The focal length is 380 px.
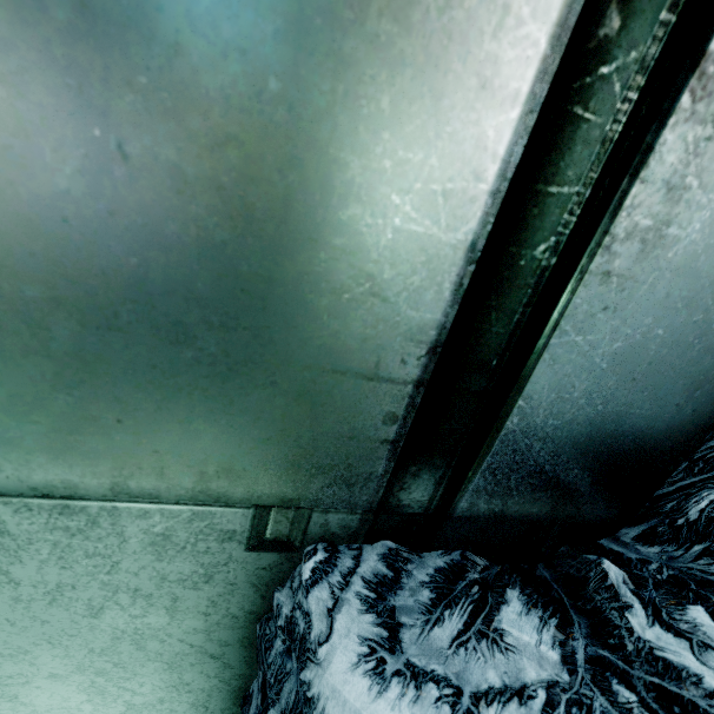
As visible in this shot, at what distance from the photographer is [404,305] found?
72cm

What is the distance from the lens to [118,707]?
1.21 meters

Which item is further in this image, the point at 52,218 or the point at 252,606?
the point at 252,606

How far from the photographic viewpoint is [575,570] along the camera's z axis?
1071 mm

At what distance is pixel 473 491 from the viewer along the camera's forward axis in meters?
1.00

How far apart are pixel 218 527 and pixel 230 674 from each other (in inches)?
27.9

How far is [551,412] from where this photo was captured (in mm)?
918

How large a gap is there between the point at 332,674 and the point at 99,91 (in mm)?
1126

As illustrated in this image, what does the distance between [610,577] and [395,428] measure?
614mm

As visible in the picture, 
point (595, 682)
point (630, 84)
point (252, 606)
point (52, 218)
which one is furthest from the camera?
point (252, 606)

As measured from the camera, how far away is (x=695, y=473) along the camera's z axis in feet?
3.49

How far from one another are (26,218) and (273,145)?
38 cm

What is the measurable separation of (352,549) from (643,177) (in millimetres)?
1047

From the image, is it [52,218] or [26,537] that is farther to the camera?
[26,537]

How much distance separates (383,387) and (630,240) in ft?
1.84

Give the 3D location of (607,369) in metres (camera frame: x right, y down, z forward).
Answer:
(0.58, 0.03, 0.88)

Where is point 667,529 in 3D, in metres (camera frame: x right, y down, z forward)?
(0.85, 0.47, 1.04)

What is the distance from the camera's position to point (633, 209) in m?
0.70

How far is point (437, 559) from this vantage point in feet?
3.54

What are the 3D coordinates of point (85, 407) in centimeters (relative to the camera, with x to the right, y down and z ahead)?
(-51, 9, 70)

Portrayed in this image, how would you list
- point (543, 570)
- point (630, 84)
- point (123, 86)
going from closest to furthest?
point (123, 86) → point (630, 84) → point (543, 570)

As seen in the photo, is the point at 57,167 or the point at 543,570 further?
the point at 543,570

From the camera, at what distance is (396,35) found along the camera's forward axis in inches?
20.7
